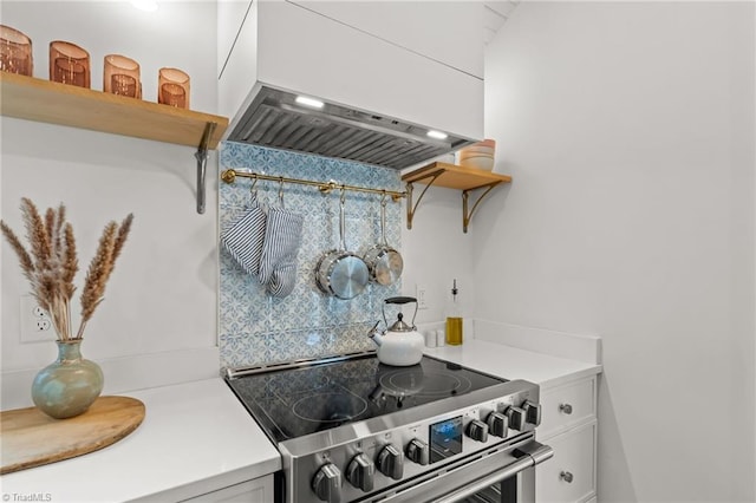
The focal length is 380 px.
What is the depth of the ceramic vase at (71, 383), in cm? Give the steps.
Edges: (67, 339), (67, 418)
Real size: about 17.8 cm
Size in pixels = 418 - 339 = 79 px
Distance from the camera = focal length * real size / size in pixels = 380 * 17.8 / 79 = 85.6 cm
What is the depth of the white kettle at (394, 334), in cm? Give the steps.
Edges: (396, 296), (396, 366)
Real size: about 25.8 cm
Size in pixels = 366 - 296 = 70 px
Distance from the camera = focal length * real size / size in pixels = 380 * 25.8 / 70 = 140.1 cm
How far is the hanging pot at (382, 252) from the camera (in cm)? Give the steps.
Edges: (380, 197), (399, 278)
Real size: about 34.7 cm
Size in pixels = sqrt((399 - 380)^2 + (278 - 197)^2) = 83 px
Distance from the camera = focal length * real size / size in pixels = 380 * 34.7 / 83 = 158.9 cm
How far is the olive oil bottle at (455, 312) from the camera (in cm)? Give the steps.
Edges: (454, 279), (454, 345)
Real size: about 30.9 cm
Size in pixels = 345 - 279 = 66 px
Distance from the camera = focal length * real size / size in pixels = 380 * 30.9 / 66 = 177.9 cm
